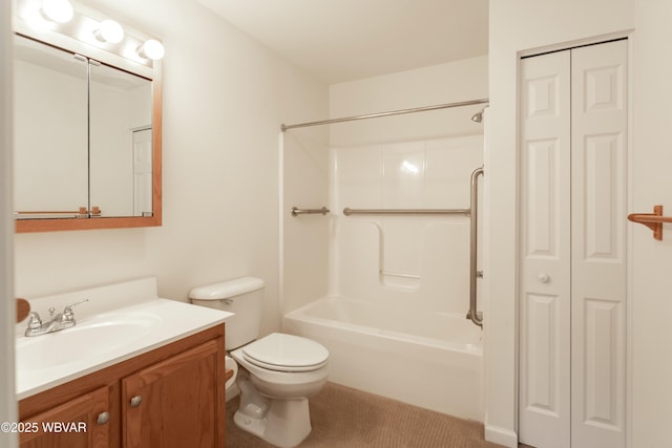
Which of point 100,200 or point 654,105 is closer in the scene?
point 654,105

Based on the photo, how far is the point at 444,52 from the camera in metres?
2.60

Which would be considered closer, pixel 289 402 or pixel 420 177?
pixel 289 402

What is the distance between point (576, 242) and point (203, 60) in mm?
2231

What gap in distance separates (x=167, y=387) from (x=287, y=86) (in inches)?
88.0

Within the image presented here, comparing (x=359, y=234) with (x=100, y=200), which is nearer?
(x=100, y=200)

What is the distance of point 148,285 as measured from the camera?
5.52 feet

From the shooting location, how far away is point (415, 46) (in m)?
2.50

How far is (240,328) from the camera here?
6.63 feet

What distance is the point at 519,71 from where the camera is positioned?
176 centimetres

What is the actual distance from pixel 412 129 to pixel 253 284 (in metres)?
1.84

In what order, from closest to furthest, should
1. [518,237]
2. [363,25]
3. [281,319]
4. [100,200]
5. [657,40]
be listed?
[657,40], [100,200], [518,237], [363,25], [281,319]

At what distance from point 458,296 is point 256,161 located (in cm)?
186

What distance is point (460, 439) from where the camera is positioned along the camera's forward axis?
1874 mm

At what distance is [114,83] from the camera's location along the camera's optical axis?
5.10 ft

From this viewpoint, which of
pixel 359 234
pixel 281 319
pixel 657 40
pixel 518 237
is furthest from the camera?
pixel 359 234

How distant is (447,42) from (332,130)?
1251mm

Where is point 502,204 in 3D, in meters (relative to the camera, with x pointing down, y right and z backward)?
(-0.10, 0.86, -1.79)

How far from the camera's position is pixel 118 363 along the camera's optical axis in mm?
1080

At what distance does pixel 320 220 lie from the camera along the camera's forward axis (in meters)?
3.18

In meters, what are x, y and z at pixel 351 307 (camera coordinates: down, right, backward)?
(0.76, 0.14, -3.12)

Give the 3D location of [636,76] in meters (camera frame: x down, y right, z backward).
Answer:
(-0.64, 1.31, -1.50)

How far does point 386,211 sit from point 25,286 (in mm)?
2338
